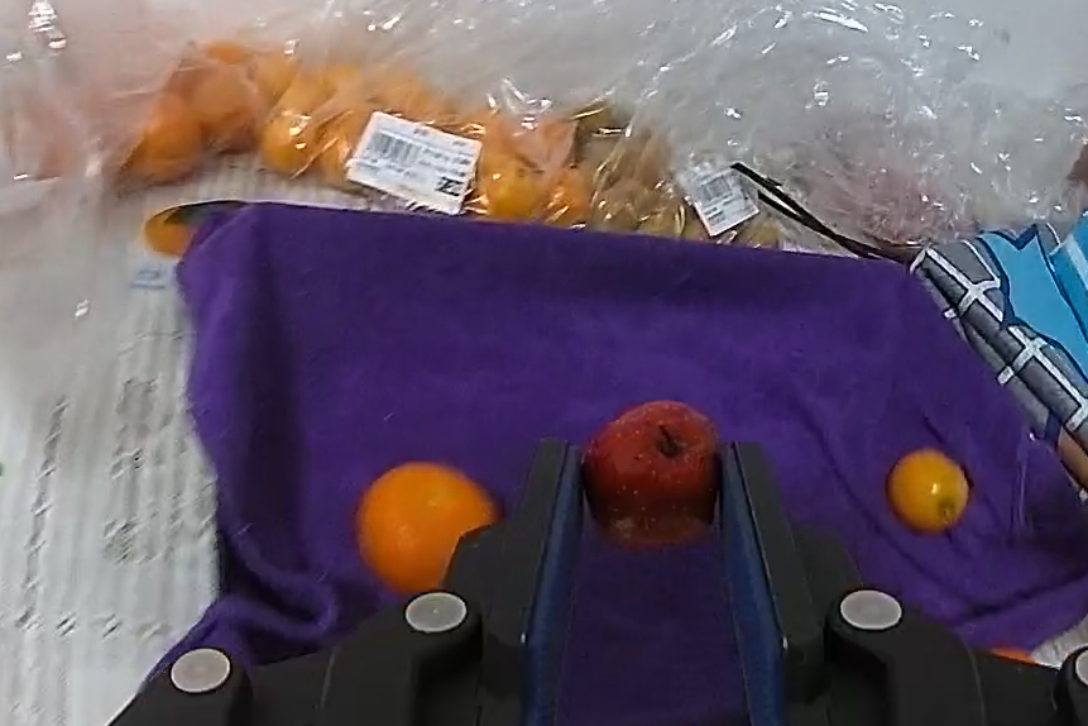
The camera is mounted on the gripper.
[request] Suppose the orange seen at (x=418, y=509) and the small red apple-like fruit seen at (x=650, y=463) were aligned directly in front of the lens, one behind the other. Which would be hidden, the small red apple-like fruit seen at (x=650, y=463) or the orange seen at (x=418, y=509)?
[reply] the orange
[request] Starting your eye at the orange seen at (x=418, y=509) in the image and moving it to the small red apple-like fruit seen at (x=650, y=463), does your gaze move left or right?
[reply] right
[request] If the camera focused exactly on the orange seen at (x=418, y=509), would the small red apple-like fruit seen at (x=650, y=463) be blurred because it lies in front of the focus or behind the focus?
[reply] in front of the focus
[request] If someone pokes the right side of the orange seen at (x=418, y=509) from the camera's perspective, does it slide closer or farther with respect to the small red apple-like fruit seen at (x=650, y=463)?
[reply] farther
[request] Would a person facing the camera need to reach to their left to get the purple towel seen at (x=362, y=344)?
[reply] no
